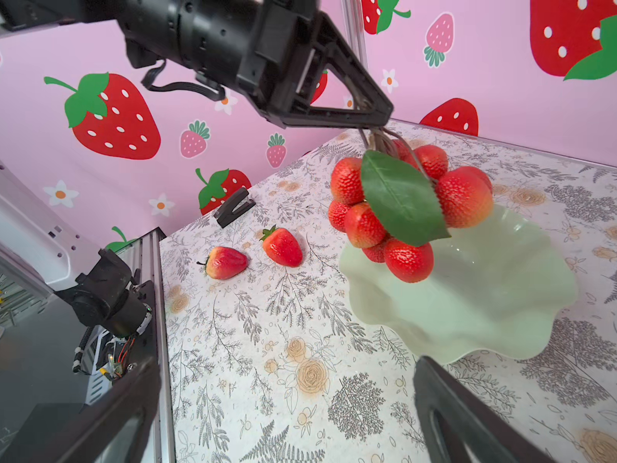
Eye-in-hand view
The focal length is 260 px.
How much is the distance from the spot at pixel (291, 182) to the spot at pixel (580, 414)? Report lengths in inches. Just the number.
22.6
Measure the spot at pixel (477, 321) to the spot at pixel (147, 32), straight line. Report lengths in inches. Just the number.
15.9
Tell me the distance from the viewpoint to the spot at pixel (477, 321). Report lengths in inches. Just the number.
12.5
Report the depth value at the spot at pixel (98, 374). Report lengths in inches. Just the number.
15.9
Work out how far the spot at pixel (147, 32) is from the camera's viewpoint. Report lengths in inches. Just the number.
6.3
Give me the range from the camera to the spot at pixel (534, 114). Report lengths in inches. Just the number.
19.7
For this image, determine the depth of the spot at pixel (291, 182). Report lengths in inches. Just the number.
26.5
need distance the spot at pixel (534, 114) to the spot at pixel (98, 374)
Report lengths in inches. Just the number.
34.1
